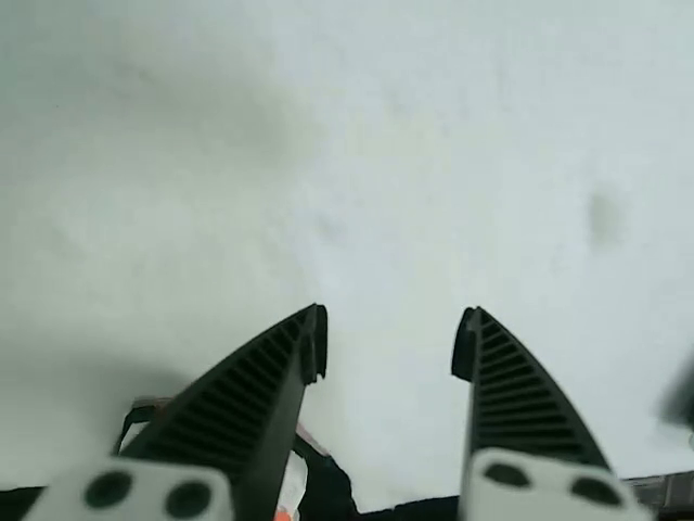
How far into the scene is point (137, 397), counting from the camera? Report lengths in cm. around 26.3 cm
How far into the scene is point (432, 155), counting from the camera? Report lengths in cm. around 20.0 cm
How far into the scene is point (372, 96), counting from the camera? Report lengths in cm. around 19.1 cm
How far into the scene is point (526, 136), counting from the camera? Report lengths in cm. around 19.5 cm
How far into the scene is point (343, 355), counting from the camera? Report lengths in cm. around 24.4 cm
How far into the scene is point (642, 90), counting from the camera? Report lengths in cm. around 18.5 cm
